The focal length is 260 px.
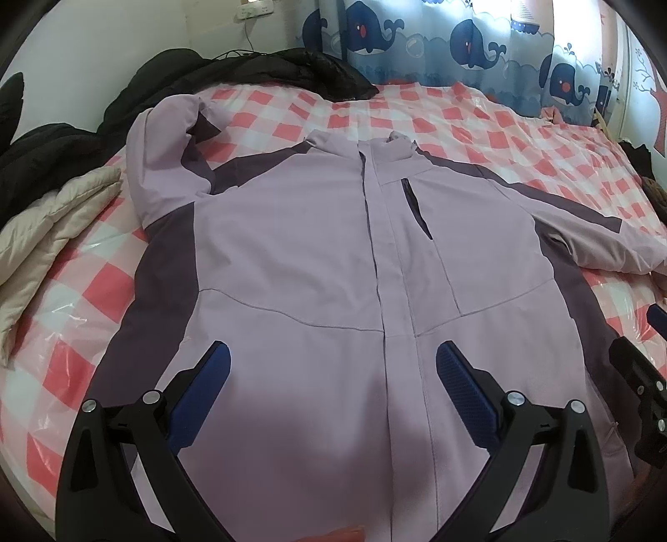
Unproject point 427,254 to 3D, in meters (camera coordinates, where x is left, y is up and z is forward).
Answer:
(-0.102, 0.020, 0.263)

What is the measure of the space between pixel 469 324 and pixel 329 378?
5.06 inches

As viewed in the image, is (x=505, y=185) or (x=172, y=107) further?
(x=505, y=185)

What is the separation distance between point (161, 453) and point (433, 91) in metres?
0.951

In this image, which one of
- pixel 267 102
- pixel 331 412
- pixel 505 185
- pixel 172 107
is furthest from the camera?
pixel 267 102

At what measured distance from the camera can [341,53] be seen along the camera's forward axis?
671 mm

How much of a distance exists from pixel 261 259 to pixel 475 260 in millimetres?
224

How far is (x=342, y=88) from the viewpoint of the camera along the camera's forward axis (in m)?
0.636

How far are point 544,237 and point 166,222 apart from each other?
49.3 centimetres

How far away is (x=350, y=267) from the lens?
0.256m

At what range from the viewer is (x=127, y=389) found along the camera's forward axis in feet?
0.520

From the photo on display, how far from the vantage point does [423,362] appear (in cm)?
18.5

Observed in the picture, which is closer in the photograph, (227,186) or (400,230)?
(400,230)

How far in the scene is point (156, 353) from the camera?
0.184m

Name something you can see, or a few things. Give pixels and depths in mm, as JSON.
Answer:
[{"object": "pink-and-white checked sheet", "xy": [478, 121], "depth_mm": 533}, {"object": "lilac jacket", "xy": [292, 250], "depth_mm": 262}]

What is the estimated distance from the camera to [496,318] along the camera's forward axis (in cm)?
20.1

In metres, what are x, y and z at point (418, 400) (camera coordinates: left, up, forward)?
(-0.062, -0.091, 0.163)

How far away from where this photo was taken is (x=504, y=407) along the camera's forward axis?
61mm
